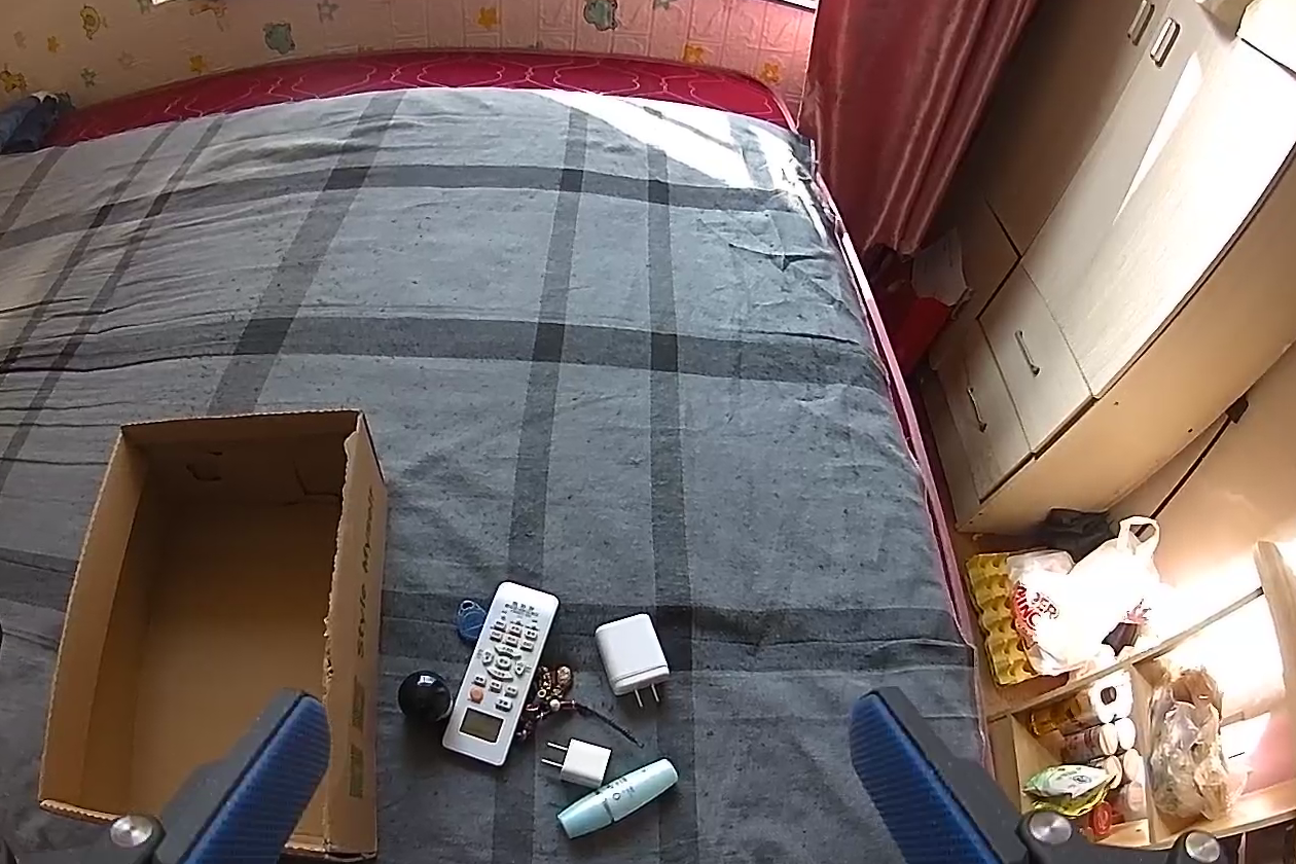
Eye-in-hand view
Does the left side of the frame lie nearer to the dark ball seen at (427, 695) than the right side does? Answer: yes
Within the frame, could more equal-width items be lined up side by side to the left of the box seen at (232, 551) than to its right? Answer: no
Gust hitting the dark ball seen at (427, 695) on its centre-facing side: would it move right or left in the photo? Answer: left
